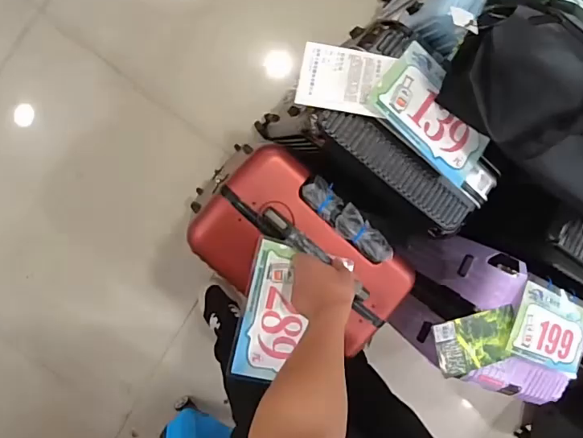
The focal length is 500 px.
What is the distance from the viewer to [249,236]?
2.411 feet

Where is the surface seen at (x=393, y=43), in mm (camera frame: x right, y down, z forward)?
(155, -277, 735)

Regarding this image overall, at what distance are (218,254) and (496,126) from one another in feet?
1.495

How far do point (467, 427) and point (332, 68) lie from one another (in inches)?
49.74

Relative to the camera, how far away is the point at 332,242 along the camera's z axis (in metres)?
0.752

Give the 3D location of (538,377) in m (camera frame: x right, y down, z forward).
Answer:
(0.471, 0.325, 0.854)

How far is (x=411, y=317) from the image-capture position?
1.012 m

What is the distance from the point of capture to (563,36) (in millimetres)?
475

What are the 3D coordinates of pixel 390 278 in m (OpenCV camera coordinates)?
(0.160, 0.098, 0.795)

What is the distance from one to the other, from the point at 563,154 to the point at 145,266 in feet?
3.316

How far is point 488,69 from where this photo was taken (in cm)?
67.3

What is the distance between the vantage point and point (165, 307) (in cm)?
124.5

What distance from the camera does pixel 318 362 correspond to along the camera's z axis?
1.699 ft

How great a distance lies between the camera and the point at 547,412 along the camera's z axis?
133.7 cm

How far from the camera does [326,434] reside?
421 mm
